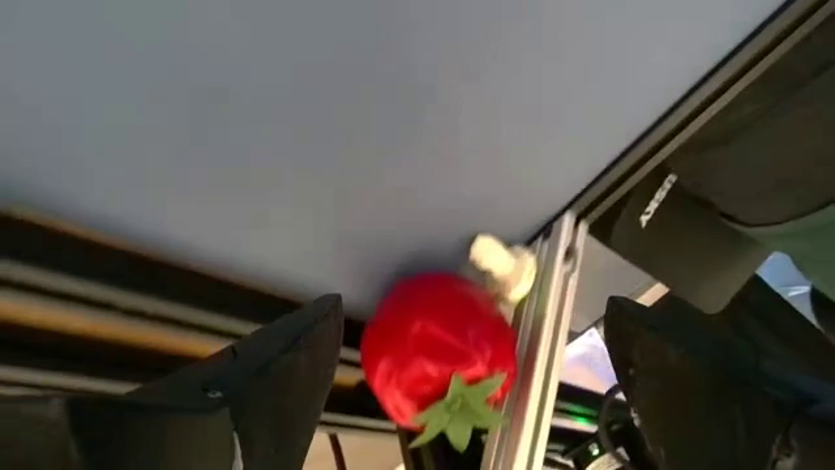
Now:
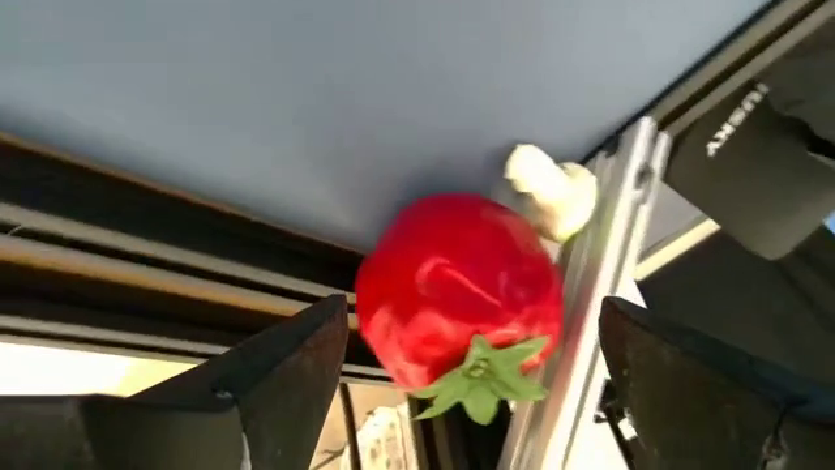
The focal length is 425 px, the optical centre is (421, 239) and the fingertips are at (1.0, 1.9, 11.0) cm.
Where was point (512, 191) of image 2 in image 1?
[475, 269]
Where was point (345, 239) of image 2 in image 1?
[350, 310]
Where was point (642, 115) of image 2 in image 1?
[569, 207]
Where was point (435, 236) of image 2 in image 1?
[421, 304]
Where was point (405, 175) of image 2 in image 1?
[396, 259]
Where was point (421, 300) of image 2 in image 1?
[413, 351]
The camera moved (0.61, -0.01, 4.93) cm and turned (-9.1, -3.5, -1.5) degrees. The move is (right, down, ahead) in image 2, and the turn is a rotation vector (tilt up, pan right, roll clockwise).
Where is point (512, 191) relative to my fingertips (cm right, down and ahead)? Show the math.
In image 1: (475, 269)
Lens distortion: small, but the shift is too small to rely on once the turn is undone
Estimated depth: about 16.6 cm
Right of the camera = (x - centre x) * depth / focal length = (512 - 421) * 16.6 / 425 = 3.6 cm
Down from the camera = (y - centre y) * depth / focal length = (191 - 239) * 16.6 / 425 = -1.9 cm
From the fingertips = (right, down, depth) - fingertips = (3.6, -1.9, 16.6) - (1.0, 1.9, 11.0) = (2.6, -3.8, 5.6) cm
Would the fingertips close on that exact spot? no
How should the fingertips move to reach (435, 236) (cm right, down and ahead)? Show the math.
In image 1: (421, 304)
Lens distortion: small
Corrected for the turn = (421, 304) rotated by (9.1, 3.5, 1.5) degrees = (446, 236)
Parallax in x = 446 - 435 = 11 px
Pixels from centre = 446 - 421 = 25 px
Depth = (focal length * move right - pixels from centre * move ahead) / parallax = (425 * 0.61 - 25 * 4.93) / 11 = (259.25 - 123.25) / 11 = 136 / 11 = 12.4 cm
Right of the camera = (x - centre x) * depth / focal length = (435 - 421) * 12.4 / 425 = 0.4 cm
Down from the camera = (y - centre y) * depth / focal length = (236 - 239) * 12.4 / 425 = -0.1 cm
From the fingertips = (right, down, depth) - fingertips = (0.4, -0.1, 12.4) - (1.0, 1.9, 11.0) = (-0.6, -2.0, 1.4) cm
Would the fingertips close on that exact spot? no
